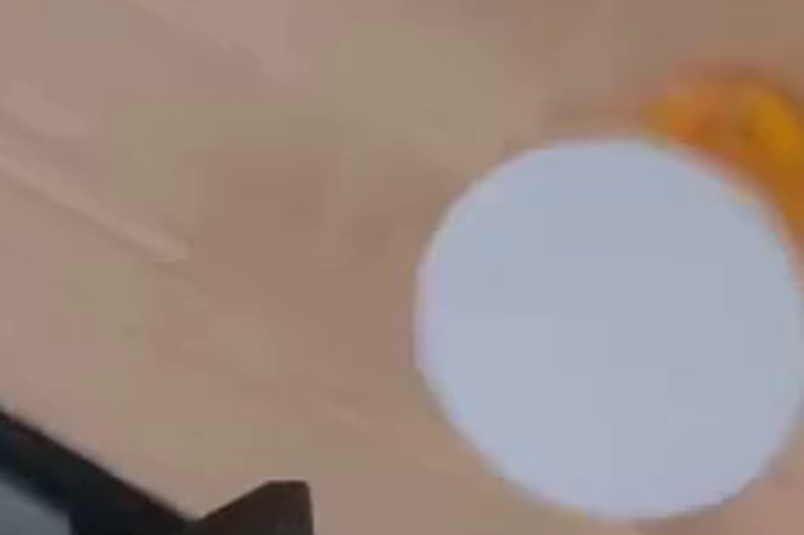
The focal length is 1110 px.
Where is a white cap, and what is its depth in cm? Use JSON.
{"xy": [608, 287], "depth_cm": 11.6}
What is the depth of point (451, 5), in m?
0.179
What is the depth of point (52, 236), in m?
0.225
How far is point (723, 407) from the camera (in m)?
0.117
